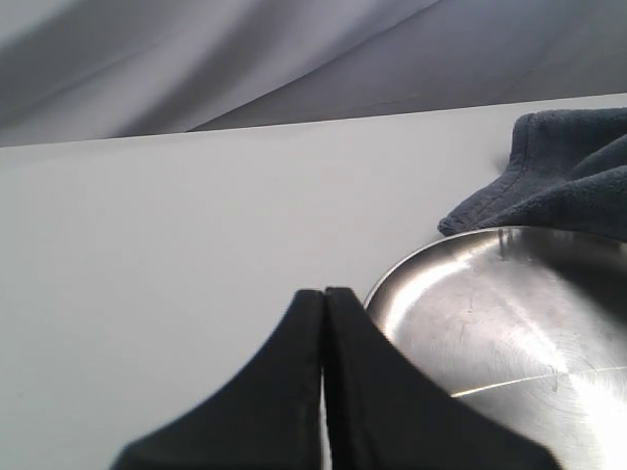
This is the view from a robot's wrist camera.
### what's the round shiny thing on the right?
It looks like a steel plate or shallow metal dish.

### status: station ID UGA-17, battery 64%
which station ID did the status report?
UGA-17

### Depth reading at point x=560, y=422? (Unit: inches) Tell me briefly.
Estimated at 11.0 in.

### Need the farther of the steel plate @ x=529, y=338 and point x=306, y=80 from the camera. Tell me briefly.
Point x=306, y=80 is the farther one.

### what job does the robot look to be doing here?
not clear from this frame

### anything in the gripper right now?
nothing that I can see

